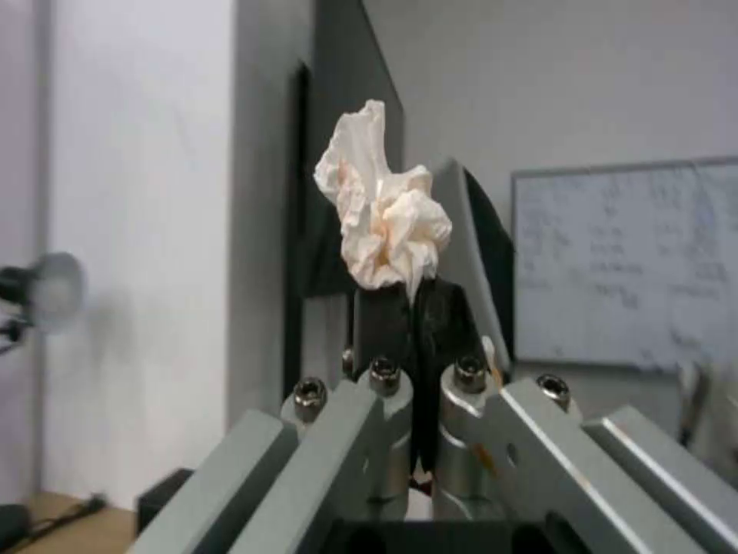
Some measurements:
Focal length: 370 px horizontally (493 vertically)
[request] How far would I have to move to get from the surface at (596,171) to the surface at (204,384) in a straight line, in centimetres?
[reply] 247.7 cm.
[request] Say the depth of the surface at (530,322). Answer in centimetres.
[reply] 249.1 cm.
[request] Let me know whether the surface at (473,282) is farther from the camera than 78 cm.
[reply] Yes.
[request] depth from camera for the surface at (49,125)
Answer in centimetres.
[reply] 95.5 cm.
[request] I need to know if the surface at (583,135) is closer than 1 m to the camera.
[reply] No.
